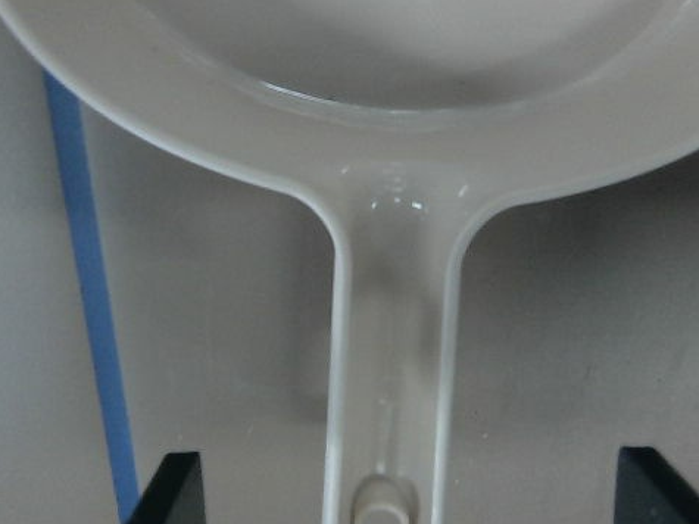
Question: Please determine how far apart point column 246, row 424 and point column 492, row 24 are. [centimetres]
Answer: Around 16.4 cm.

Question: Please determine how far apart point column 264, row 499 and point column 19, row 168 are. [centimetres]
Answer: Around 15.2 cm.

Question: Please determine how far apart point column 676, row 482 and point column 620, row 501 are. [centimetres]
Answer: Around 1.9 cm.

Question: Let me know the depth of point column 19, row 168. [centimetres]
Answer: I'd say 22.8 cm.

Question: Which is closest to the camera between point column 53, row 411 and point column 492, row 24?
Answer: Point column 492, row 24, by the look of it.

